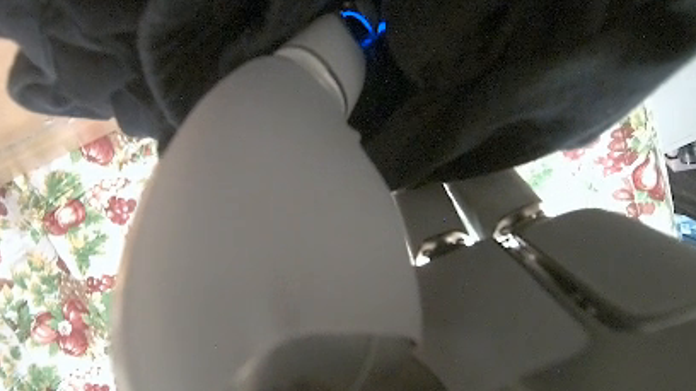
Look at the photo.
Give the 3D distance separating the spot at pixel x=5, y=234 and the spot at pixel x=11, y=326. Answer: About 193 mm, straight-line.
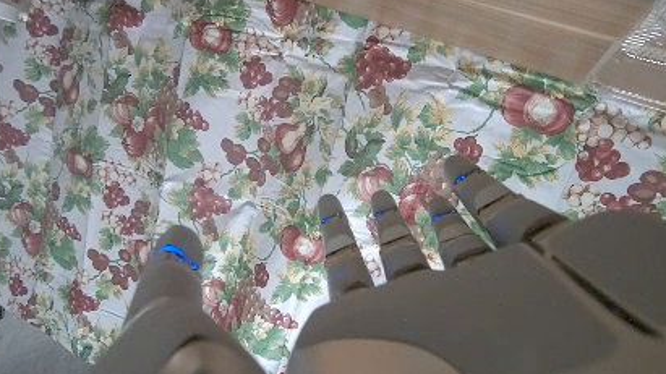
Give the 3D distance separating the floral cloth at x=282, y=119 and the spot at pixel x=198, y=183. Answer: About 217 mm, straight-line.
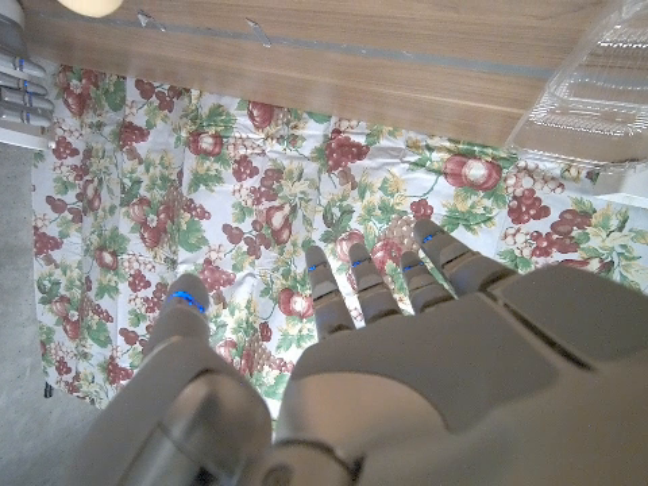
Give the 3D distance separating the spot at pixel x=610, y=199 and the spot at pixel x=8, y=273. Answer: About 1386 mm, straight-line.
